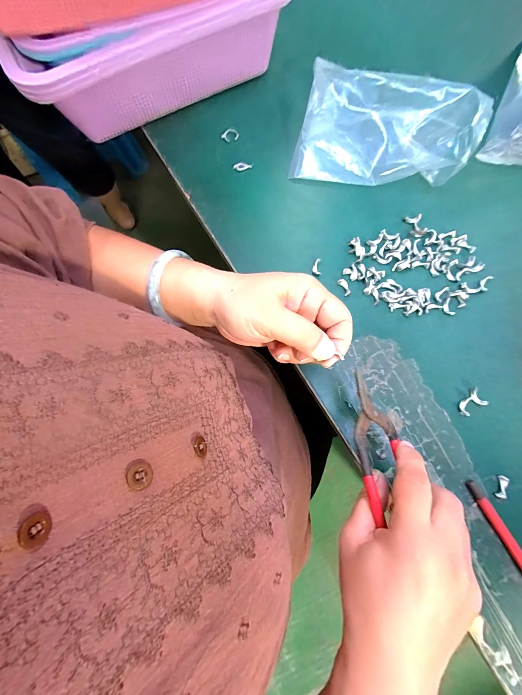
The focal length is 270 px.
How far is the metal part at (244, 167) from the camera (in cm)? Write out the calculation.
Opposite edges: (232, 169), (252, 164)
Physical size ≈ 2.4 cm
Size in the image = √((252 - 232)² + (169 - 164)²) = 21 px
Depth = focal length × physical size / size in the image = 270 × 2.4 / 21 = 30.9 cm
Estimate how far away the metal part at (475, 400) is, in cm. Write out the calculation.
Opposite edges: (460, 414), (479, 397)
Physical size ≈ 2.4 cm
Size in the image = √((479 - 460)² + (414 - 397)²) = 25 px
Depth = focal length × physical size / size in the image = 270 × 2.4 / 25 = 25.9 cm
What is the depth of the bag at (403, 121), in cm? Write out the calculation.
Opposite edges: (303, 117), (477, 149)
Physical size ≈ 19.6 cm
Size in the image = √((477 - 303)² + (149 - 117)²) = 177 px
Depth = focal length × physical size / size in the image = 270 × 19.6 / 177 = 29.9 cm
